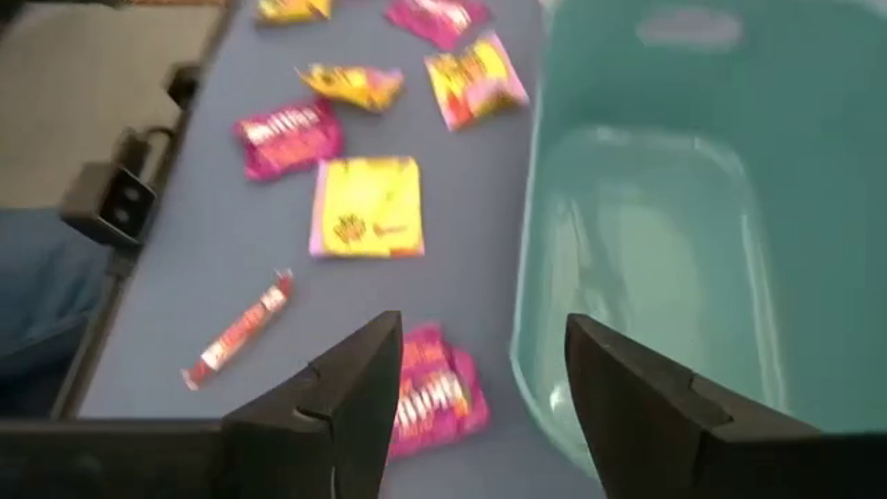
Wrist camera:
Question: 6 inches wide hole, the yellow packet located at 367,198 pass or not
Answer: Yes.

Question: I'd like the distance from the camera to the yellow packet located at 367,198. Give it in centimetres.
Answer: Approximately 33.2 centimetres.

